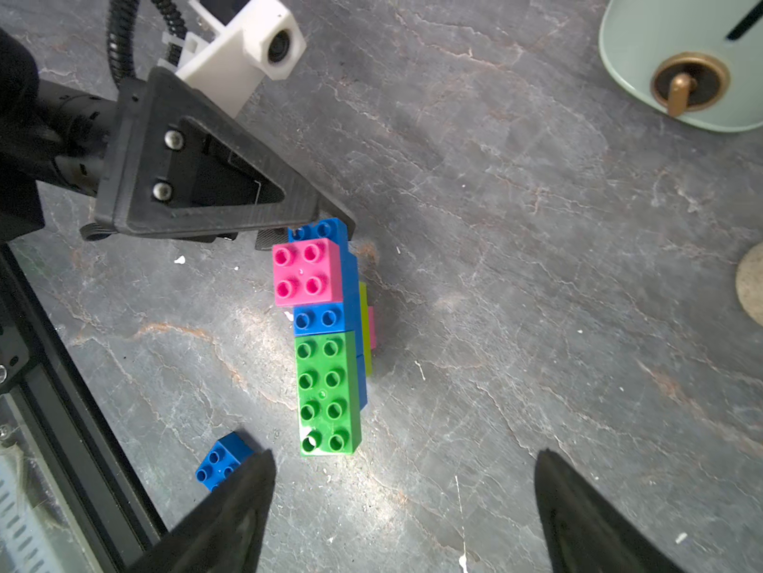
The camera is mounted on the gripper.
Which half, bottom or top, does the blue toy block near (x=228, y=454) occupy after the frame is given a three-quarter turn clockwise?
Bottom.
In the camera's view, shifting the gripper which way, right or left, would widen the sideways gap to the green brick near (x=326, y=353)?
Right.
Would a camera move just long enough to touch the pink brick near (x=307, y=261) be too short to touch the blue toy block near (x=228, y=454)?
Yes.
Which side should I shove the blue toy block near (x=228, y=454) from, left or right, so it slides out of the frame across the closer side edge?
Right.
